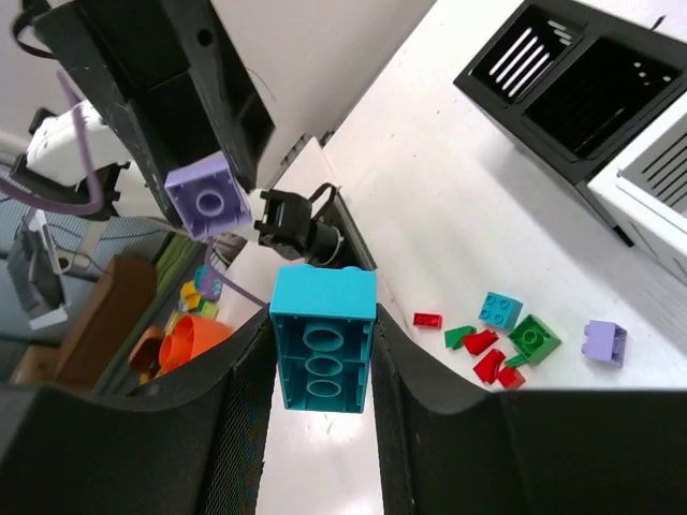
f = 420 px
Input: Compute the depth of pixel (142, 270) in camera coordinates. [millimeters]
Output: 3964 mm
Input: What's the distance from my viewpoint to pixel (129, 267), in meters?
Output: 3.878 m
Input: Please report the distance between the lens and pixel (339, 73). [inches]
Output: 32.9 in
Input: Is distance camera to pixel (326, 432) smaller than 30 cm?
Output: no
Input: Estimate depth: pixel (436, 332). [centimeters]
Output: 49.9 cm
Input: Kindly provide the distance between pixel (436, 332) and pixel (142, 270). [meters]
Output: 4.011 m
